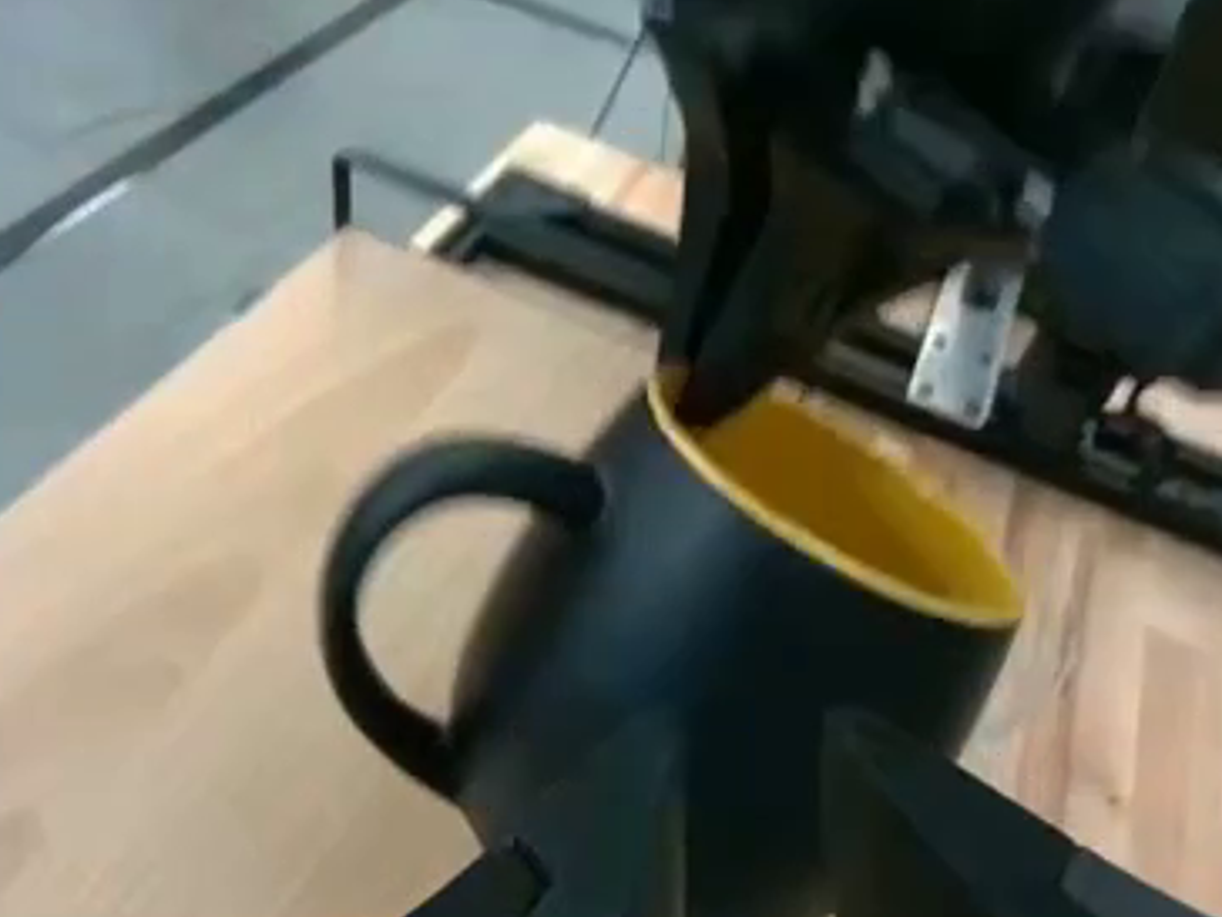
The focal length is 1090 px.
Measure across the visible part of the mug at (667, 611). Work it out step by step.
True span ≈ 11.7 cm
Endpoints: (485, 837), (821, 422)
Span in pixels = √((821 - 485)² + (837 - 422)²) = 534 px
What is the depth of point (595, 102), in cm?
239.6
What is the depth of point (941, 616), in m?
0.185
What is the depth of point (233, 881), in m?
0.265
